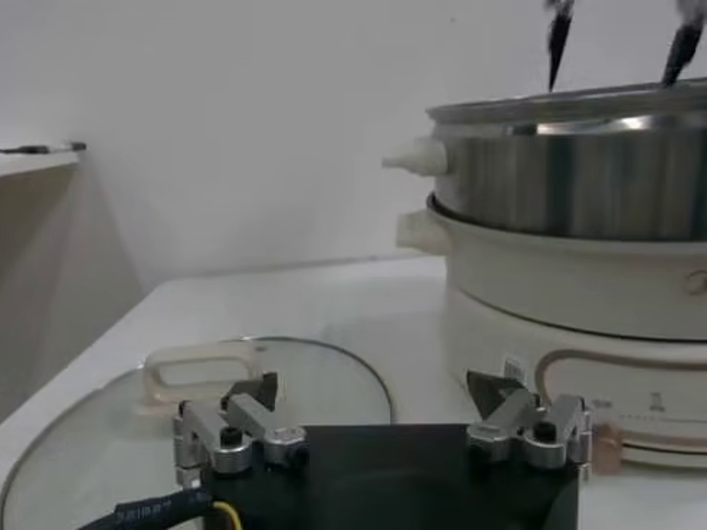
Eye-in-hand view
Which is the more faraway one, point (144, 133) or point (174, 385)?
Point (144, 133).
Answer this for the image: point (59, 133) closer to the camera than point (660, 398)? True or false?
False.
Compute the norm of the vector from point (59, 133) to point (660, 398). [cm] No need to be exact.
78 cm.
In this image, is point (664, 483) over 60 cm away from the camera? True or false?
False.
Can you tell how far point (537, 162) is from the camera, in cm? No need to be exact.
26 cm.
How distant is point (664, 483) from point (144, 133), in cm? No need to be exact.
71 cm.
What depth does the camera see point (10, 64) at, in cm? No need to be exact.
66 cm.
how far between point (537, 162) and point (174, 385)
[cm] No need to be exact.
30 cm.
